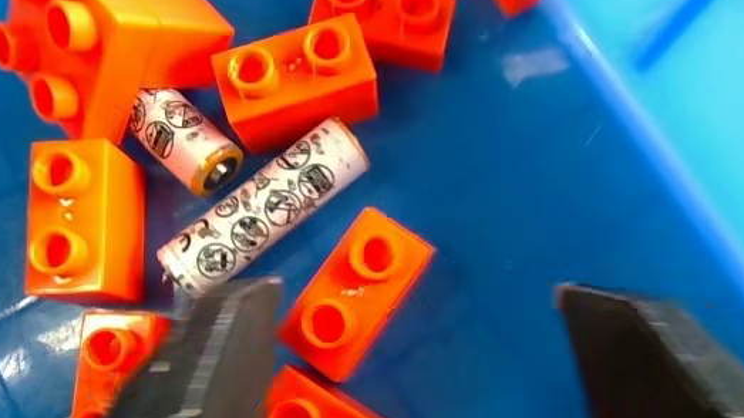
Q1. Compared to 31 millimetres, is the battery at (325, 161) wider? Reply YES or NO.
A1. NO.

